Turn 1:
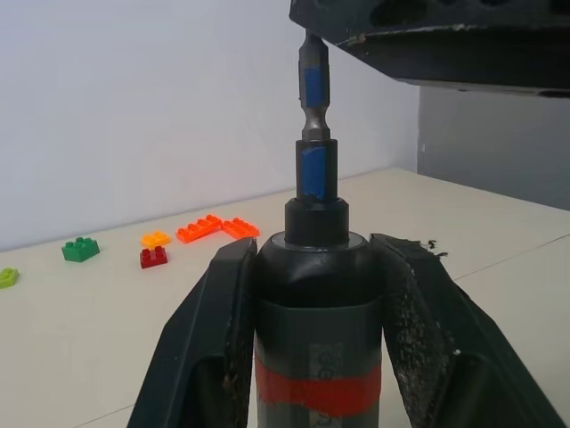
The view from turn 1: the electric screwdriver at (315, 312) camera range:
3 in
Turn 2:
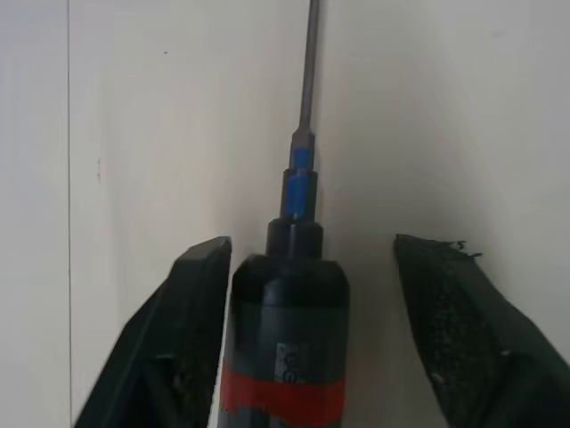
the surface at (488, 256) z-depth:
3 in
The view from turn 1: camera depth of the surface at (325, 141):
3 in
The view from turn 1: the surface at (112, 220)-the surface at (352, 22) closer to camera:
the surface at (352, 22)
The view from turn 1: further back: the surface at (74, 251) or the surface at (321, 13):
the surface at (74, 251)
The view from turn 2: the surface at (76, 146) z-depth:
7 in
